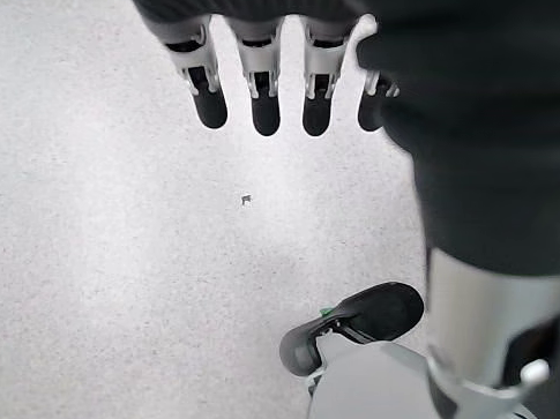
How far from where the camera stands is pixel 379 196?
52.8 cm

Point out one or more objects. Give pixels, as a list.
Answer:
- light floor (94, 289)

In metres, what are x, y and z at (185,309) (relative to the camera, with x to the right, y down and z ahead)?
(-0.129, 0.138, 0.490)

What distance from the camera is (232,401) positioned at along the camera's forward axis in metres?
0.454

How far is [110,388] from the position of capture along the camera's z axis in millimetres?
464

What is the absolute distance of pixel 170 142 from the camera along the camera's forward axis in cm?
55.7

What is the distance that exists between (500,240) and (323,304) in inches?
17.14

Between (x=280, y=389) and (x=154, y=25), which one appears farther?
(x=280, y=389)

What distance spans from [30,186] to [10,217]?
0.164 feet

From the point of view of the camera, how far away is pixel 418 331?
0.475 meters

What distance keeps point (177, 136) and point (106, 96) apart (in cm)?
12.2

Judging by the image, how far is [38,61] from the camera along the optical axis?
58.4cm

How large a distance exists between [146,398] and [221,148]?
1.182ft

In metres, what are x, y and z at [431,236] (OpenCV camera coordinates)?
(0.033, 0.006, 0.076)

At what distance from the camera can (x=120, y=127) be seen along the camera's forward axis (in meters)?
0.561

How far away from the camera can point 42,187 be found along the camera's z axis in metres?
0.536

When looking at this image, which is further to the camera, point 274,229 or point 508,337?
point 274,229

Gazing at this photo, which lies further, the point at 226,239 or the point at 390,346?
the point at 226,239
